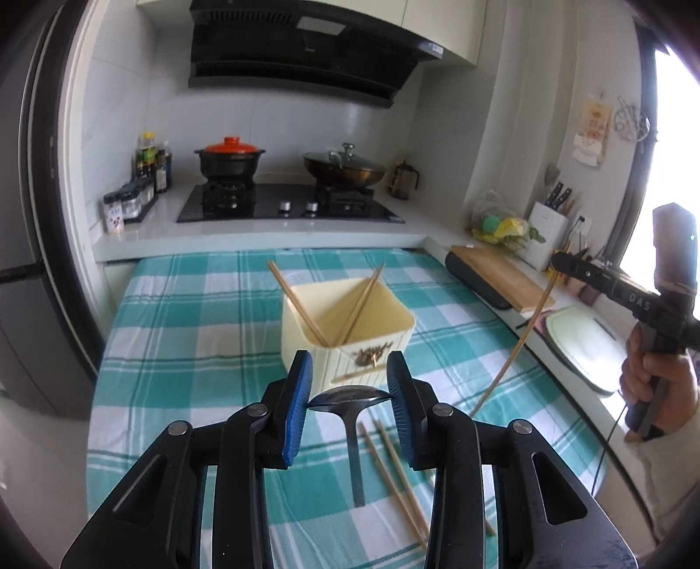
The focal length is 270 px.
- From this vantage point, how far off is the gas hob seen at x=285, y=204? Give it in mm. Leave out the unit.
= 781
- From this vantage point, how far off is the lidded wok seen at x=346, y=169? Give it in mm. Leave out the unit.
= 823
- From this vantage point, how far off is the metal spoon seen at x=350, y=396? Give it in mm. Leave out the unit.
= 119
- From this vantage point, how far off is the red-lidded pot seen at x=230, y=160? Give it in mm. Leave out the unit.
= 716
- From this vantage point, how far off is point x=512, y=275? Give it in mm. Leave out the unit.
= 707
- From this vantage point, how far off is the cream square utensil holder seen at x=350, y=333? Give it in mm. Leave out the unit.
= 413
